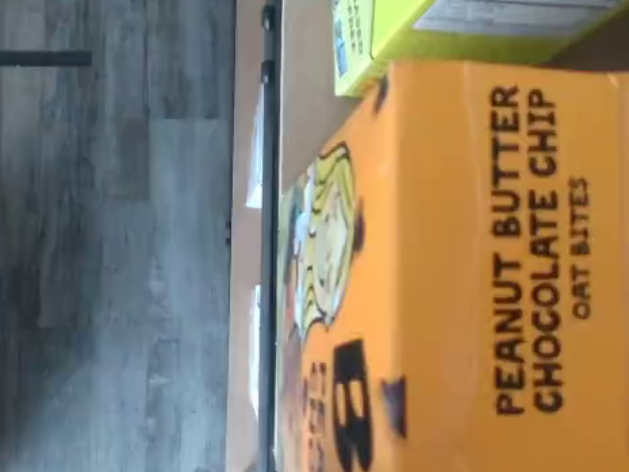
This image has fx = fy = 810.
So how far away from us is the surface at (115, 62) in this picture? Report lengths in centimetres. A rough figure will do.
approx. 99 cm
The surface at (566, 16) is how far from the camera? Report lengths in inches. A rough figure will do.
approx. 8 in
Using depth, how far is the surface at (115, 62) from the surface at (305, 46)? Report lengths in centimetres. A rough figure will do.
approx. 77 cm
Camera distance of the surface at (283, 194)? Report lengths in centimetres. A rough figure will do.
approx. 27 cm
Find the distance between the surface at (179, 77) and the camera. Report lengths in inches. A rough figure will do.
approx. 39 in
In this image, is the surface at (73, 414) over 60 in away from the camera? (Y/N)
N
